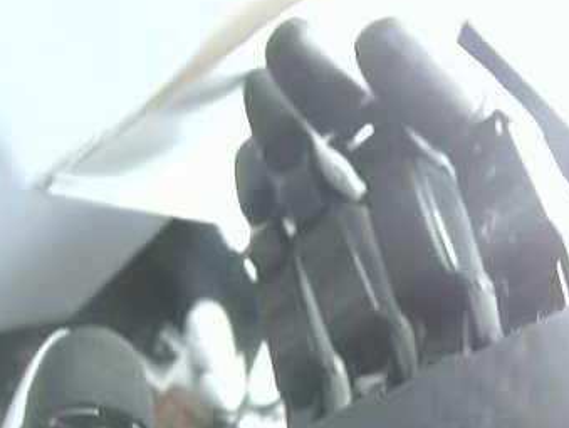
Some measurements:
Point (125, 4) — depth (m)?
The depth is 0.147 metres.

What's the camera's distance to point (74, 121) (m)?
I'd estimate 0.147 metres.

In this image, is point (24, 49) over 0.08 metres away from the camera? Answer yes or no.
yes

What distance is point (64, 116) from the camera at (m)?
Depth: 0.148 metres.

Estimate how far from the lens point (135, 22) is. In m, please.
Around 0.146 metres.

Estimate depth: point (120, 0). In m, please.
The camera is 0.147 metres from point (120, 0).

Work out how far point (12, 0) is from the camera's viewpoint. In m, please.
Close to 0.153 metres.

